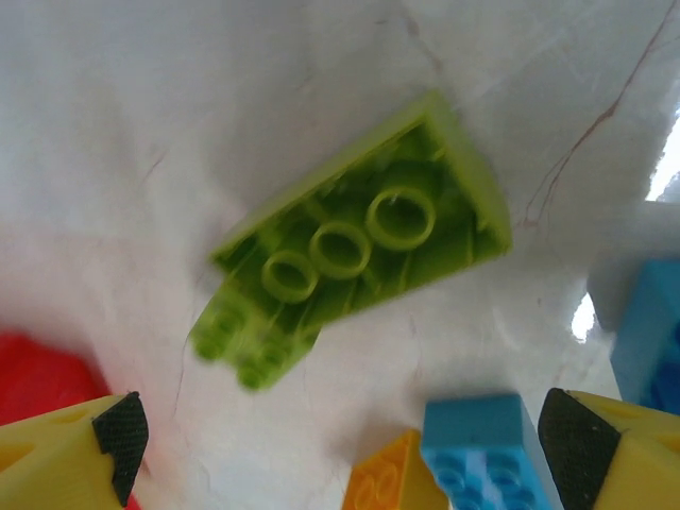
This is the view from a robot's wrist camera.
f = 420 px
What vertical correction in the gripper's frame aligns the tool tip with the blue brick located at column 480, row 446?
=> Down 1.2 inches.
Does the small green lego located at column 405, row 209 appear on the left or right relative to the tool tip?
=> right
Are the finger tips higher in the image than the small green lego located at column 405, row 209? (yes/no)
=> No.
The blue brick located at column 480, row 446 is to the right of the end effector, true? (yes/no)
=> Yes.
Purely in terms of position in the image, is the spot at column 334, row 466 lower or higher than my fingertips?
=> Lower.
